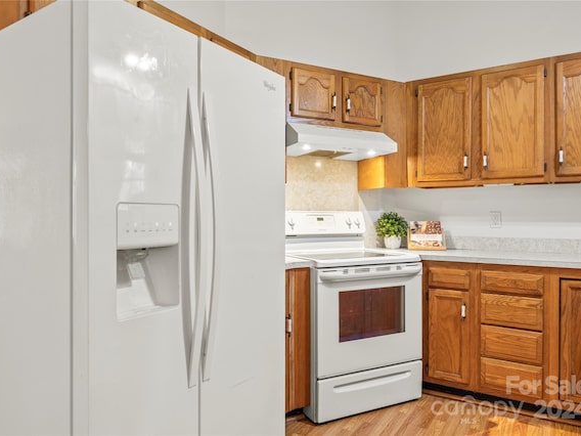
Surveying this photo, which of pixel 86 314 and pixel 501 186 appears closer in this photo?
pixel 86 314

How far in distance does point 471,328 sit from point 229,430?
177 centimetres

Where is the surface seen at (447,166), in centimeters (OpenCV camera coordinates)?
(108, -36, 297)

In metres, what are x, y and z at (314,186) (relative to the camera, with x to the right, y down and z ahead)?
(0.18, -0.23, 3.12)

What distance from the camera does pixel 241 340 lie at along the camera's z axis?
149 centimetres

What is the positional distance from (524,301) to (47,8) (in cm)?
261

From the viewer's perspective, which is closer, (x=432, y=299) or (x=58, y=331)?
(x=58, y=331)

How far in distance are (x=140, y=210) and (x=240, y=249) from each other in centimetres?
43

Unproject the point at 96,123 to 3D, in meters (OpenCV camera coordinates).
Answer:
(-0.47, -0.23, 1.04)

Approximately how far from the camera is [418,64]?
11.1ft

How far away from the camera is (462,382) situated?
2.64 m

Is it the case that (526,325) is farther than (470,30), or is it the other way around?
(470,30)

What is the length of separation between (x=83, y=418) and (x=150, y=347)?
0.74 ft

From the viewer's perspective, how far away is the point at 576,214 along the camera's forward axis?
2.83 meters

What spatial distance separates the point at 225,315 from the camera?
4.64ft

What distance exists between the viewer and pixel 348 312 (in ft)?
8.12

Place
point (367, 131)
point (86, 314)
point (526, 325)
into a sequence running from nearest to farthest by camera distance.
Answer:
1. point (86, 314)
2. point (526, 325)
3. point (367, 131)

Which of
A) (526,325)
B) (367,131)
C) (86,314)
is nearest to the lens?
(86,314)

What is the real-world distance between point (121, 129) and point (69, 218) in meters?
0.26

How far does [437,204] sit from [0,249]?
2905 millimetres

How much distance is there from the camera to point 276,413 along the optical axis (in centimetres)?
167

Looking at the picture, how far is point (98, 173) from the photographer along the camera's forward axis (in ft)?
3.41

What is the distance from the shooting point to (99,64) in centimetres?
104
